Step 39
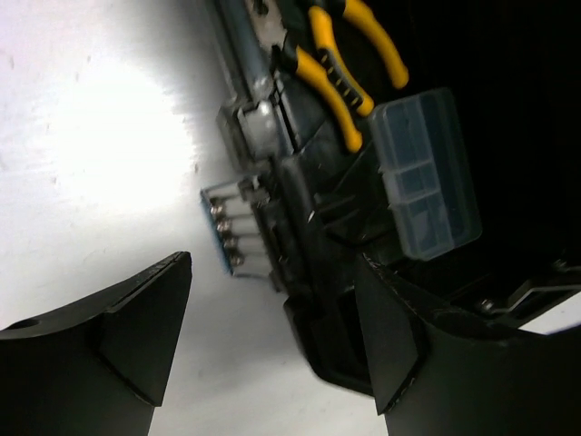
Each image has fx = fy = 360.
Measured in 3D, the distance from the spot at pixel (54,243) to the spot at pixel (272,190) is 6.4 in.
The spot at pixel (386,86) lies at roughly 10.7 in from the camera.
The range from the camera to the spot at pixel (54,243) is 9.0 in.
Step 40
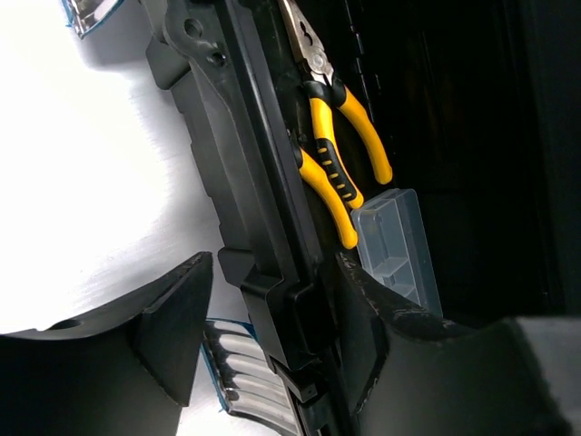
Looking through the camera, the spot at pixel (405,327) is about 2.8 in away.
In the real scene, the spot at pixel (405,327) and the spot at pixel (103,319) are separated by 2.6 in, point to point.
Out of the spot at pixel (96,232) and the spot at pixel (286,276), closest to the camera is the spot at pixel (286,276).
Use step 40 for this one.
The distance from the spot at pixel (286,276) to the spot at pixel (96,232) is 5.2 in.
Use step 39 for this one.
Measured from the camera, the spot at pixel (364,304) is 5.1 in away.
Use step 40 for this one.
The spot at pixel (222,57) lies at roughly 4.8 in from the camera.
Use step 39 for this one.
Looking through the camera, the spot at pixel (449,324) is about 2.9 in away.
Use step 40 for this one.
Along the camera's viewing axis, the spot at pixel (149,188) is 8.6 in out.
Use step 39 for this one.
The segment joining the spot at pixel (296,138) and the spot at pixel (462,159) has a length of 5.0 in.
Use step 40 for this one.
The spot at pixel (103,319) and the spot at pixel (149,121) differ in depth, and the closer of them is the spot at pixel (103,319).
